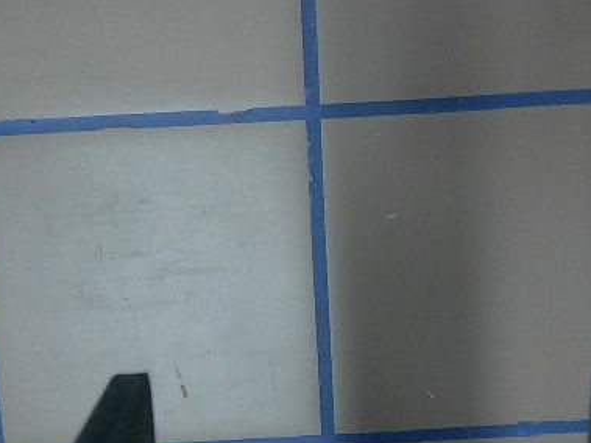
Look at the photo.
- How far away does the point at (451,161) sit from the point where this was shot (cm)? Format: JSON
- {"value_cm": 49.5}
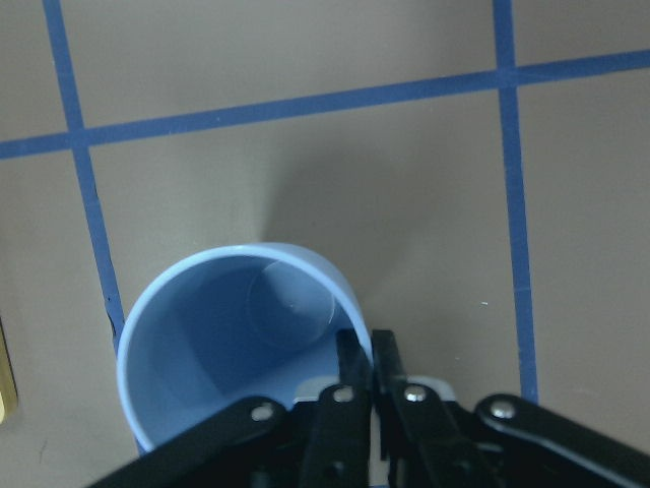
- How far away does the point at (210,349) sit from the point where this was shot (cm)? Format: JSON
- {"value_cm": 20.5}
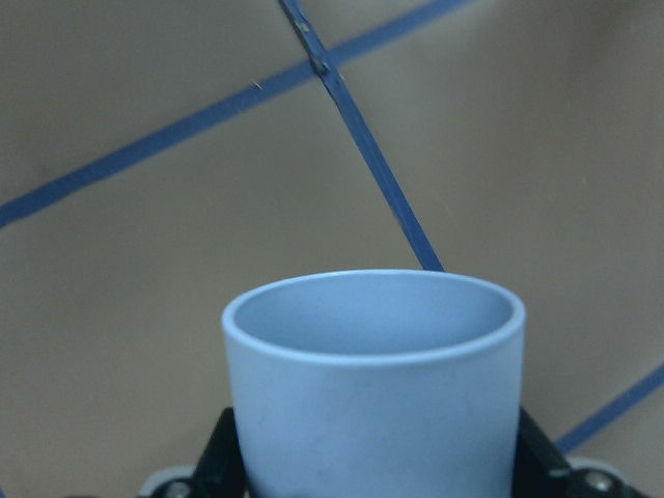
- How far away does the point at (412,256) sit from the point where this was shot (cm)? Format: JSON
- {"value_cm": 26.1}
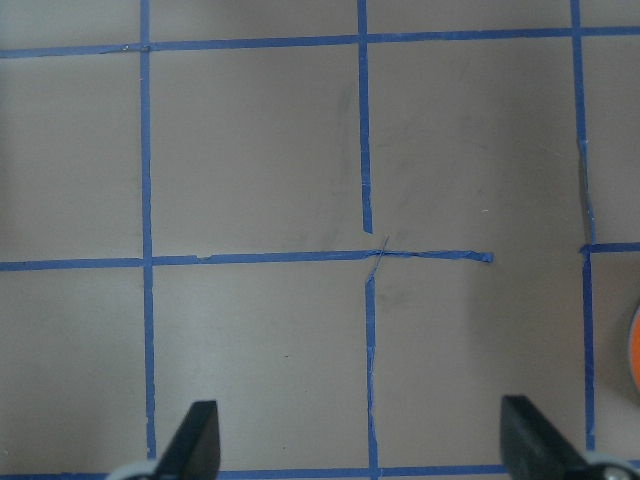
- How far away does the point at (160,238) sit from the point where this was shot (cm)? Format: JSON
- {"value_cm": 51.2}
